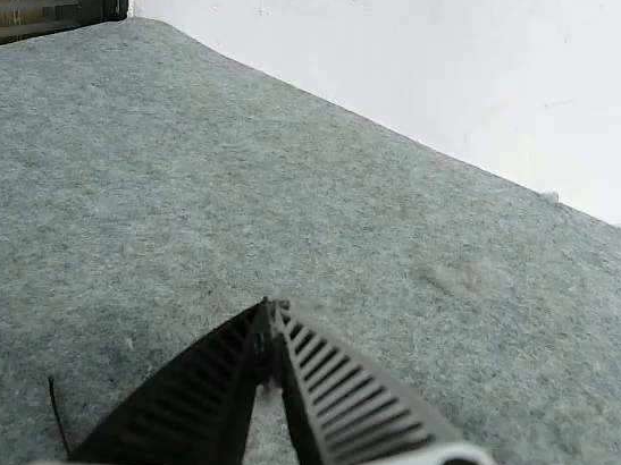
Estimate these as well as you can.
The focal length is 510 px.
Quick sanity check: the grey desk near (165, 175) more than 500 mm out from the camera? (Y/N)
N
How far away from the viewer does pixel (543, 354) sit, in mm? No need to be exact.
I'd estimate 281 mm.
How far away from the viewer does pixel (175, 385) sit, in mm? No need to be exact.
About 100 mm.
Please give distance of pixel (543, 354) from the grey desk near (165, 175). Give it in mm. No need to be exact.
Straight line: 250 mm.
Could you work out the distance between pixel (60, 234) and pixel (279, 41), in mm? No need to be exact.
About 294 mm, straight-line.
